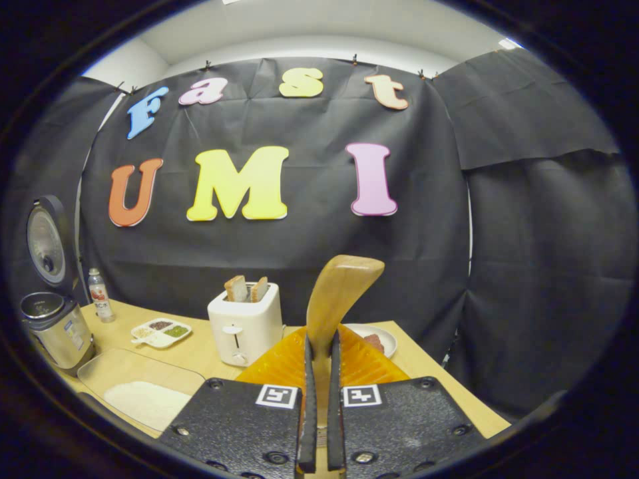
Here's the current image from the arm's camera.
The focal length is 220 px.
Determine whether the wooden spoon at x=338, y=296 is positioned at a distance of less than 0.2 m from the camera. yep
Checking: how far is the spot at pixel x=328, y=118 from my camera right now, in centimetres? 73.5 cm
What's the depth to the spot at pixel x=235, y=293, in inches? 16.8 in
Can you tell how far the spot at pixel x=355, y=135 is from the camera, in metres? 0.733 m
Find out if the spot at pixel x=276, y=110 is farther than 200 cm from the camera nope
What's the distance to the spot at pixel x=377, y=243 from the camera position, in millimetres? 704 mm
